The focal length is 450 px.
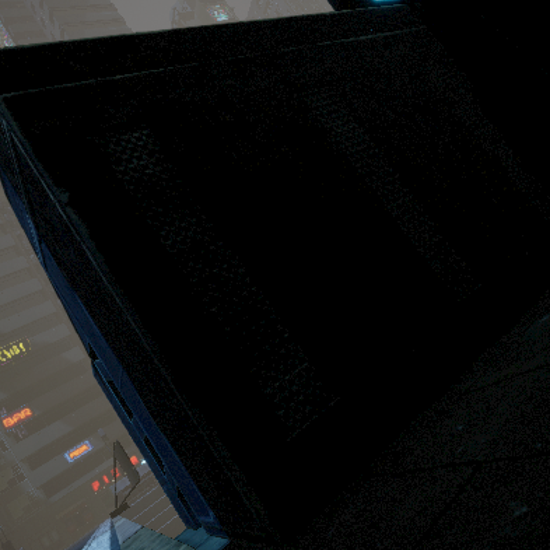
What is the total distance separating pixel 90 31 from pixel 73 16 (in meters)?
3.19

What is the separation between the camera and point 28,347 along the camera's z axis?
49.2 meters

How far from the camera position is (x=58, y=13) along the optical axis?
68.5m

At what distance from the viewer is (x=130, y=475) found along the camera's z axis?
24.4m

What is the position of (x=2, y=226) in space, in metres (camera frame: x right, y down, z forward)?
(-29.77, -5.33, 54.73)

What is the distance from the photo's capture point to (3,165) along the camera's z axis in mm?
2132

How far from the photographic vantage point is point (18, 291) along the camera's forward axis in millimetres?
51553

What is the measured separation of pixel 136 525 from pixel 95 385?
156 feet

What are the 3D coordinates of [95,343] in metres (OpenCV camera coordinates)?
(-0.84, 0.33, 2.28)

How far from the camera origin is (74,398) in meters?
48.8

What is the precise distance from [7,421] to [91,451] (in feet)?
26.3

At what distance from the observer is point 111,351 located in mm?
2023

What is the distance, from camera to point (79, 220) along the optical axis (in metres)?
1.46

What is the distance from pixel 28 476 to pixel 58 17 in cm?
5973

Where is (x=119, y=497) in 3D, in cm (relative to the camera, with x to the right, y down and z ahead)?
(-1207, 1794, 3761)

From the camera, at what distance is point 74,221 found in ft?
4.78

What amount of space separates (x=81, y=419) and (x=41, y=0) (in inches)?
2334
